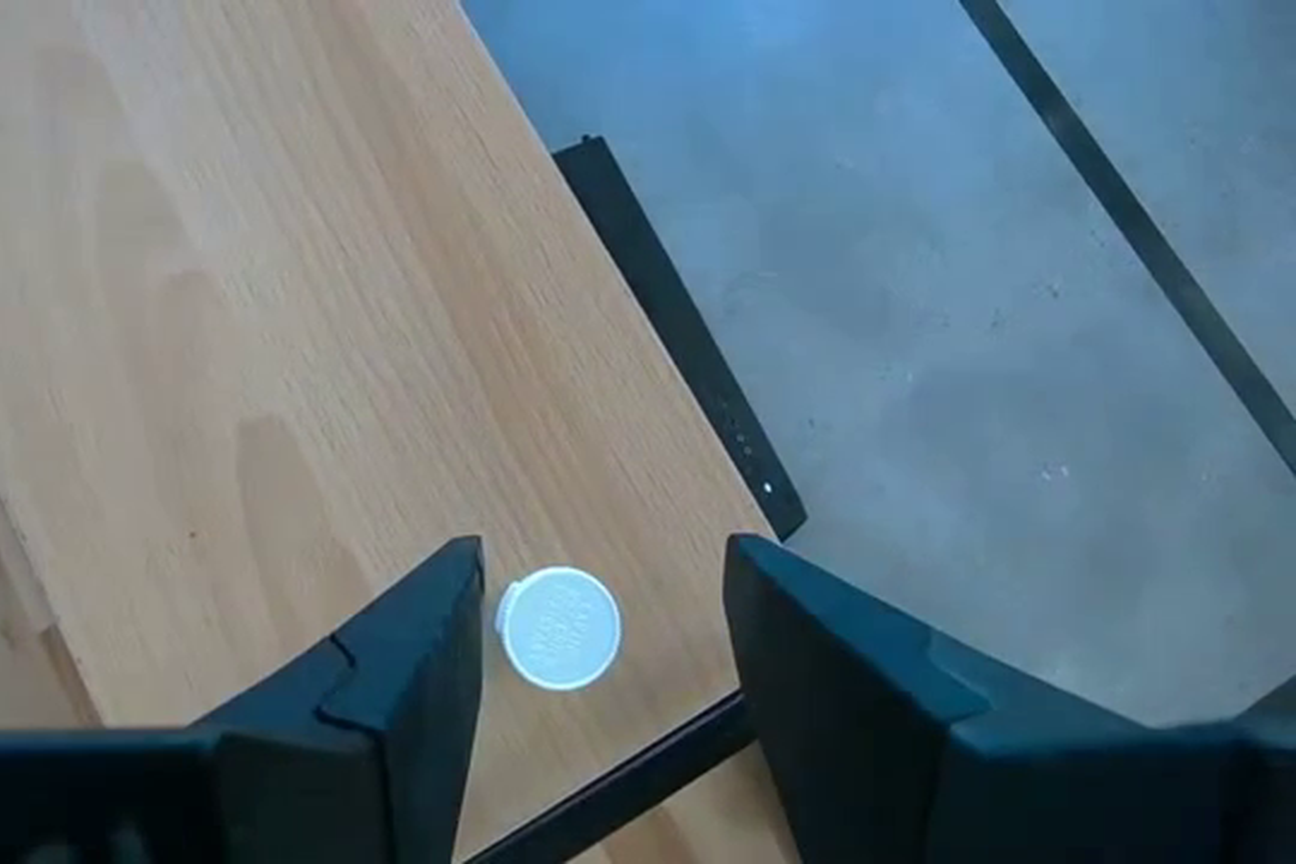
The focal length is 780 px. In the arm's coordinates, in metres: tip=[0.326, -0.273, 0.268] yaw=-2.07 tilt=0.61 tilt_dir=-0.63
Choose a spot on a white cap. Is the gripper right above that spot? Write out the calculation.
White cap: at (558, 613)
Spot straight below the gripper: (565, 587)
Gap right in the image: about -0.002 m
Gap up in the image: about -0.005 m
Image right, in the arm's axes = (cos(yaw), sin(yaw)) = (cos(-2.07), sin(-2.07)) = (-0.479, -0.878)
Image up, in the arm's axes = (-sin(yaw), cos(yaw)) = (0.878, -0.479)
Move = gap right * image right + gap up * image up = -0.002 * (-0.479, -0.878) + (-0.005) * (0.878, -0.479) = (-0.003, 0.004) m
New position = tip + move = (0.326, -0.273) + (-0.003, 0.004) = (0.323, -0.269) m
Length of the move = sqrt((-0.003)^2 + 0.004^2) = 0.005 m
Lined up (within 0.02 m)? 0.005 < 0.02, so yes
